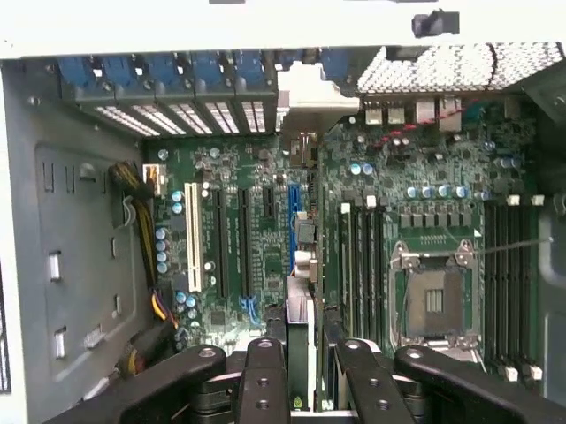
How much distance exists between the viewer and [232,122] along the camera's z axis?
0.238 meters

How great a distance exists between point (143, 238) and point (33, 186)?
0.397 ft

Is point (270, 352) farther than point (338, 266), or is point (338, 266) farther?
point (338, 266)

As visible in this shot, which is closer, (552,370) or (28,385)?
(28,385)

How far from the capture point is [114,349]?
0.735 feet

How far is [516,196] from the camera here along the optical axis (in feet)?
0.891

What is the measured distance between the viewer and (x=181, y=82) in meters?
0.174

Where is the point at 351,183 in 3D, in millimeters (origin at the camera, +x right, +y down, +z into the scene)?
(57, -27, 288)

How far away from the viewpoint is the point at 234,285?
28.7cm

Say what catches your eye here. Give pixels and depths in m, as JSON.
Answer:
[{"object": "computer case", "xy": [72, 266], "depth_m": 0.182}, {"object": "gpu", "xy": [301, 292], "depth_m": 0.147}]

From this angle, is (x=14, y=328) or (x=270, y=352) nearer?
(x=270, y=352)

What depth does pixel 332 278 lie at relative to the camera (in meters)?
0.289

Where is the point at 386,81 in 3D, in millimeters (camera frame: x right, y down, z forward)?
(68, -88, 225)

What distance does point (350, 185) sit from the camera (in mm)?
288

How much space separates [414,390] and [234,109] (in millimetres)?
169

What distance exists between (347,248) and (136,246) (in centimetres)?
16.6

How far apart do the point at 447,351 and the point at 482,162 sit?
0.160 metres

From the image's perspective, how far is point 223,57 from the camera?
0.555 feet
